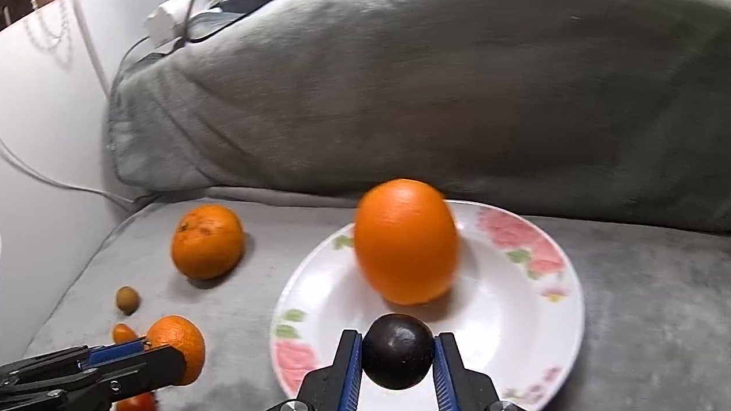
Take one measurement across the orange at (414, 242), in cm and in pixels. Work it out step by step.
Actual span ≈ 6.3 cm
Endpoints: (353, 242), (460, 242)
Span in pixels = 460 - 353 = 107 px
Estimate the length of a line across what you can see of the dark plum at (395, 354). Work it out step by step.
Actual span ≈ 2.6 cm
Endpoints: (379, 385), (415, 318)
Span in pixels = sqrt((415 - 379)^2 + (385 - 318)^2) = 76 px
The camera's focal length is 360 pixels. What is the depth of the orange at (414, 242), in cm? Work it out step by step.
Depth = focal length * actual span / span in pixels = 360 * 6.3 / 107 = 21.2 cm
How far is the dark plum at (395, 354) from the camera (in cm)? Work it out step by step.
Depth = focal length * actual span / span in pixels = 360 * 2.6 / 76 = 12.3 cm
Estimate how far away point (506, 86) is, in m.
0.210
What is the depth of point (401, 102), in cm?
24.0
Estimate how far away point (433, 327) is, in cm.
21.4
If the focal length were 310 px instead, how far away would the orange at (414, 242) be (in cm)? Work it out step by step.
Depth = focal length * actual span / span in pixels = 310 * 6.3 / 107 = 18.3 cm
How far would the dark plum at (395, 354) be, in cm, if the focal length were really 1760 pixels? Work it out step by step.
Depth = focal length * actual span / span in pixels = 1760 * 2.6 / 76 = 60.2 cm
